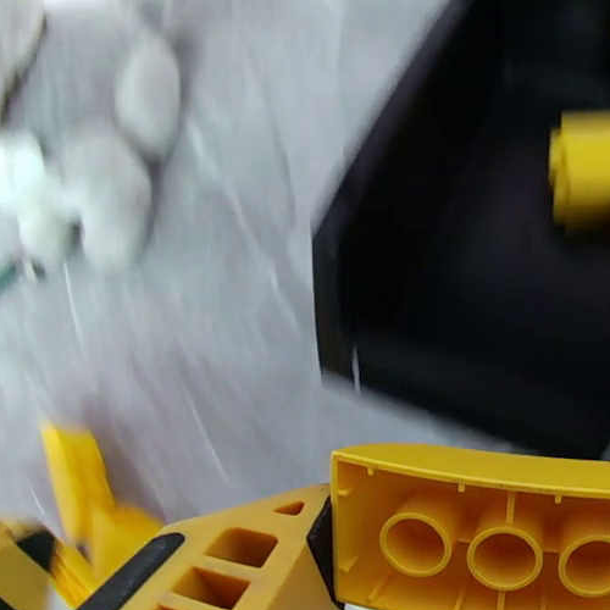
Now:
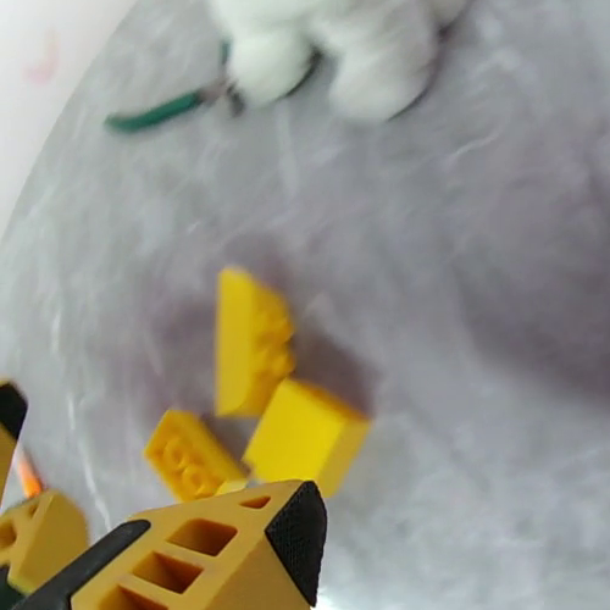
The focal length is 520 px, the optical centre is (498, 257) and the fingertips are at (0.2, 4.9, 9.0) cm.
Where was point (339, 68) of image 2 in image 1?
[83, 229]
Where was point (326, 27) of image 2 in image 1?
[58, 202]
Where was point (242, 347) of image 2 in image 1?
[67, 485]
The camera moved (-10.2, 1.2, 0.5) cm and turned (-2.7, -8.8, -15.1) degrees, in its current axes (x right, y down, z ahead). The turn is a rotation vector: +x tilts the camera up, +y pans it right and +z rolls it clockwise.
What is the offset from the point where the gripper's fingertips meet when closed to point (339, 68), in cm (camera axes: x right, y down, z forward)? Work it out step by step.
In image 1: (83, 229)
Lens distortion: too large to triangulate
Depth by eye ≈ 23.2 cm
Right of the camera ≈ -7.8 cm
Down from the camera ≈ -9.2 cm
From the fingertips = (right, down, depth) − fingertips = (-7.8, -9.2, 23.2) − (0.2, 4.9, 9.0) = (-8.0, -14.1, 14.2) cm
Between the fingers? no
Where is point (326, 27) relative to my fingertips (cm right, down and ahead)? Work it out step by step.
In image 1: (58, 202)
Lens distortion: too large to triangulate
Depth by eye ≈ 20.7 cm
Right of the camera ≈ -7.8 cm
Down from the camera ≈ -10.4 cm
From the fingertips = (right, down, depth) − fingertips = (-7.8, -10.4, 20.7) − (0.2, 4.9, 9.0) = (-8.0, -15.3, 11.7) cm
Between the fingers? no
